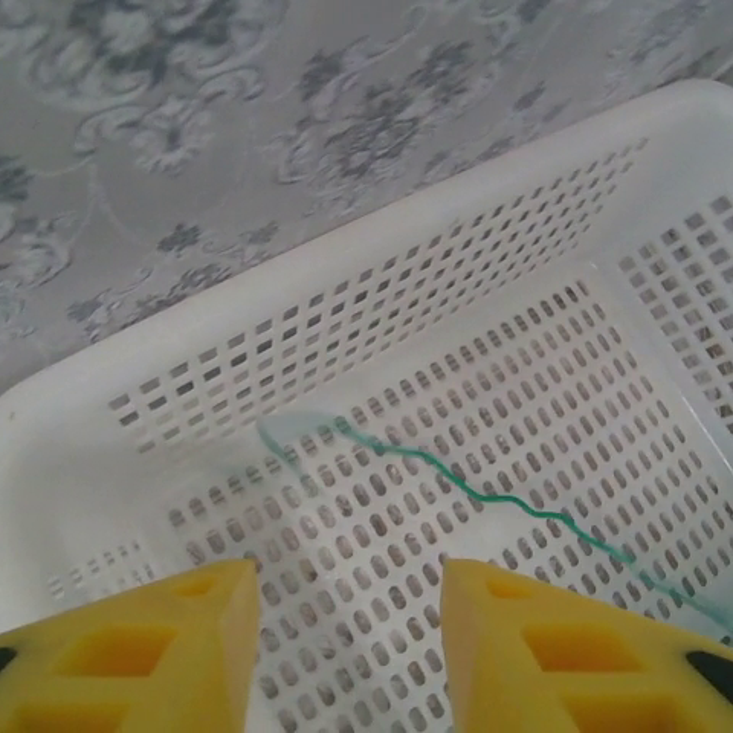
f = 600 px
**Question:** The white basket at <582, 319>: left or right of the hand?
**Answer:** Right.

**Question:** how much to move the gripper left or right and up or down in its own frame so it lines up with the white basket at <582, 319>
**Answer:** 130 mm right; 47 mm down.

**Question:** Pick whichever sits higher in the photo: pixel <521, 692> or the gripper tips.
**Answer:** The gripper tips.

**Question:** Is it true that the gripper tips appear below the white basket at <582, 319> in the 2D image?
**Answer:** Yes.

